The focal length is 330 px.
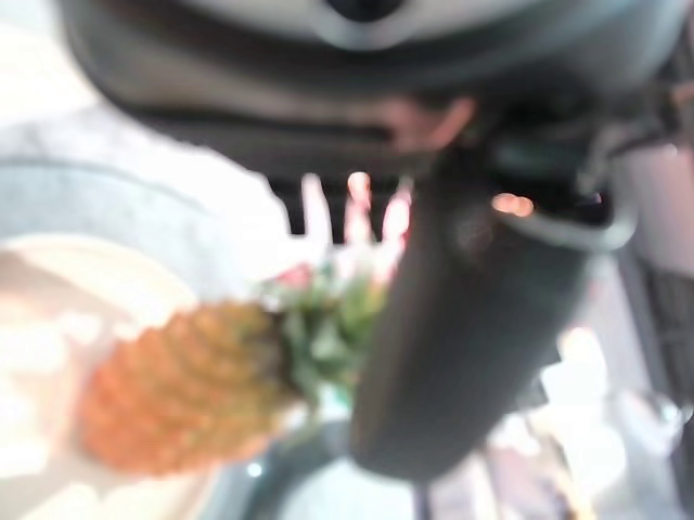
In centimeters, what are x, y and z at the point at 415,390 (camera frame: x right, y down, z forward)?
(1.2, 2.6, 7.2)

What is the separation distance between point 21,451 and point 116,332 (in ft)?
0.209

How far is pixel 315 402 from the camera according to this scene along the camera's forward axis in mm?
145

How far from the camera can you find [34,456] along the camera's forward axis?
0.139m

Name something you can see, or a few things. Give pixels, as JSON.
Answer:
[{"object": "pineapple", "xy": [178, 385]}]

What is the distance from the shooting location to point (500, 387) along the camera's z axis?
0.211ft

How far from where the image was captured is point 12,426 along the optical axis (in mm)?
139

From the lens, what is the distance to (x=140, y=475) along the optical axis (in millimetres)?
154

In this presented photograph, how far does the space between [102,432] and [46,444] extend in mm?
23

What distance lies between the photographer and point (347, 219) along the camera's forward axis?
0.156m

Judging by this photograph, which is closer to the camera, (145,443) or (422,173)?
(422,173)

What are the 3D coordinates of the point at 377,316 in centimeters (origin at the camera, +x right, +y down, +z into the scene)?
(0.4, 1.1, 8.0)

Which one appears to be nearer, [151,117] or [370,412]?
[151,117]

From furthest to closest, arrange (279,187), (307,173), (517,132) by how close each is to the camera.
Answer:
(279,187)
(307,173)
(517,132)

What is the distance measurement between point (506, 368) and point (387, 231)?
0.369ft

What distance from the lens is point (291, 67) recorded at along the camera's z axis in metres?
0.041

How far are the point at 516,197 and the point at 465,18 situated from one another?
2.7 cm

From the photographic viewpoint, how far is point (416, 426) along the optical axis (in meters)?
0.079
